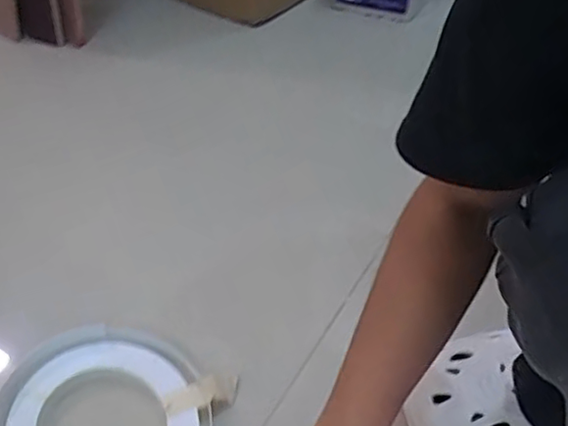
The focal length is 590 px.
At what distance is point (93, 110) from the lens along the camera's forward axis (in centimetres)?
106.6

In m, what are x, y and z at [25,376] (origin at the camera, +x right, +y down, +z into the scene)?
(-0.262, 0.167, 0.560)

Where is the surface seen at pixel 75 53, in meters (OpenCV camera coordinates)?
(-0.379, -0.291, 1.013)

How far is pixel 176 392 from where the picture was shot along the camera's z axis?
562 millimetres

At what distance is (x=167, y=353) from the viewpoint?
0.59 m

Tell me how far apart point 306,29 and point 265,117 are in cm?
17.9

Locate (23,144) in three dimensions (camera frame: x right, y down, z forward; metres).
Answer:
(-0.489, -0.129, 1.029)

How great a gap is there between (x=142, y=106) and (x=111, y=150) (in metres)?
0.11

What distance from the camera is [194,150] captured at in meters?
1.14

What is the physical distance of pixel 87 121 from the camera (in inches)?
42.27

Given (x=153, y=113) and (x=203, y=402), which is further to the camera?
(x=153, y=113)

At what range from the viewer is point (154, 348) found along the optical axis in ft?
1.95

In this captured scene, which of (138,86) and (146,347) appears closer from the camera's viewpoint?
(146,347)

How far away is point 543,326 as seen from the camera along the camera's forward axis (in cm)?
26.2

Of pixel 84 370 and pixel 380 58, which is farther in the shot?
pixel 380 58

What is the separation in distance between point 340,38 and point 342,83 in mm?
86

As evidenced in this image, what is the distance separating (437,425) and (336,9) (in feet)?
2.71

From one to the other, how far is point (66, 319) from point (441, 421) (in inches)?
29.82

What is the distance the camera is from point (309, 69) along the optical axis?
3.816 ft

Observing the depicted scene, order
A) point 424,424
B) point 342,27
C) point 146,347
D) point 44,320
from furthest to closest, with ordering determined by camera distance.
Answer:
point 342,27 > point 44,320 > point 146,347 > point 424,424

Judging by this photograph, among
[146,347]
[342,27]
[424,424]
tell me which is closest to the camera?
[424,424]

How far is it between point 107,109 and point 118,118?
1.09 inches

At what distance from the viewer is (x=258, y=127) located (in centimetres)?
116.3
